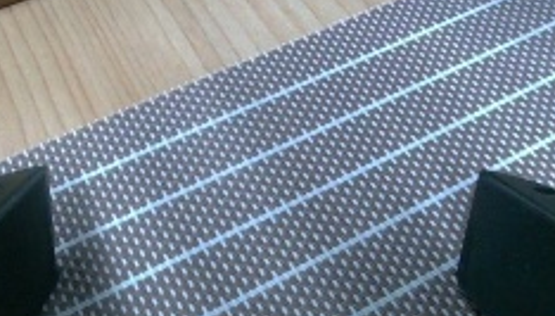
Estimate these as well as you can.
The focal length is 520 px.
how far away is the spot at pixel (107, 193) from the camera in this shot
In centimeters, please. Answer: 10.6cm
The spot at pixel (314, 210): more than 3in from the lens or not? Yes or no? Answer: yes
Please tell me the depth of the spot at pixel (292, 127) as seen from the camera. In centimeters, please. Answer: 11.9cm
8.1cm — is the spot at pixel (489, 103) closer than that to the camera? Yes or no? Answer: no
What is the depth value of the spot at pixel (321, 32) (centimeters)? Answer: 13.5cm
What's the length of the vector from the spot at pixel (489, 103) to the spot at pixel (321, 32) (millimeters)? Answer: 43mm
